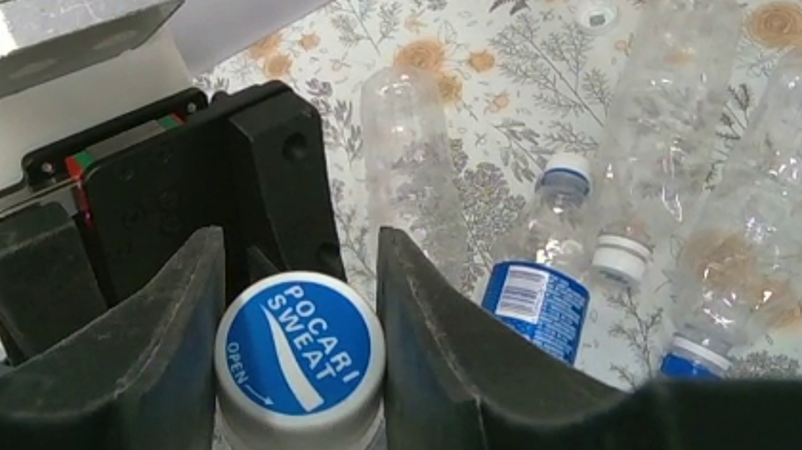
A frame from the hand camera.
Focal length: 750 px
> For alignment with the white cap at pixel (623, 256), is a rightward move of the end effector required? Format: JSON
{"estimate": true}
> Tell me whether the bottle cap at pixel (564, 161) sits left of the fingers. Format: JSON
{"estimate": false}
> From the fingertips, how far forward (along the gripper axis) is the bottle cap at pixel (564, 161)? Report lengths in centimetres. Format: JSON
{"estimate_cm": 23.9}
